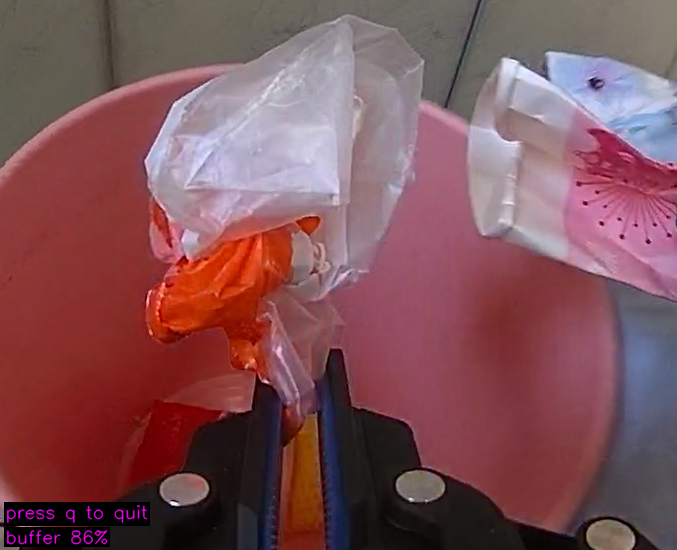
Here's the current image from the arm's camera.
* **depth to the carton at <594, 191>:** 132 mm
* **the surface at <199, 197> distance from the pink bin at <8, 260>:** 139 mm
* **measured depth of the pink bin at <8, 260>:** 194 mm
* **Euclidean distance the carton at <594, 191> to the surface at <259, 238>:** 81 mm
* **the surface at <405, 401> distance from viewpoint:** 314 mm
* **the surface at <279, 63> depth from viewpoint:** 96 mm
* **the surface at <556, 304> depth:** 222 mm
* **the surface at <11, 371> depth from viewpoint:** 182 mm
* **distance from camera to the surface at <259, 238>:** 99 mm
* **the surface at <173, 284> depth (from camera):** 101 mm
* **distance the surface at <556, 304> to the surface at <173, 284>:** 163 mm
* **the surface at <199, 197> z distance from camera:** 92 mm
